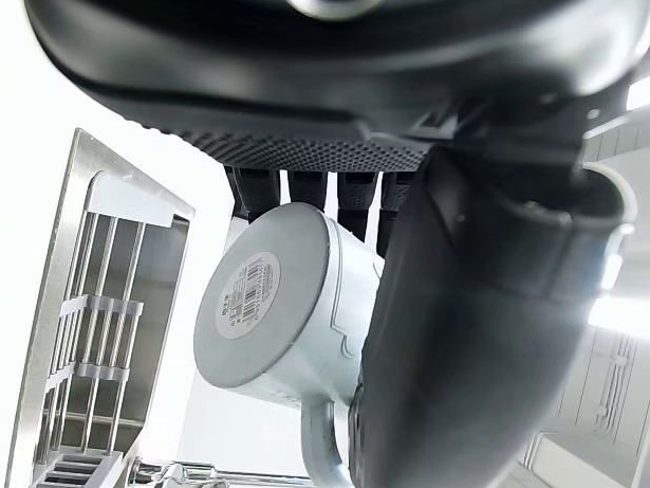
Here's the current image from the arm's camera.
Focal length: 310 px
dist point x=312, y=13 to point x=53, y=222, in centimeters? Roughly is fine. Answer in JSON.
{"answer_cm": 22}
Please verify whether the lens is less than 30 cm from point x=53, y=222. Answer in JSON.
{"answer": true}
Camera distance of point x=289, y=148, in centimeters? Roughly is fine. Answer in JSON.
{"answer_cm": 9}
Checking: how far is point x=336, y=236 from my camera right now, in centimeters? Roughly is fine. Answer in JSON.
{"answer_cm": 10}
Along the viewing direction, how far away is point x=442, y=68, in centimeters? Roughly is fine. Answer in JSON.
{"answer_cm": 4}
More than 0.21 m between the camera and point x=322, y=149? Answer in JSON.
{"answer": false}
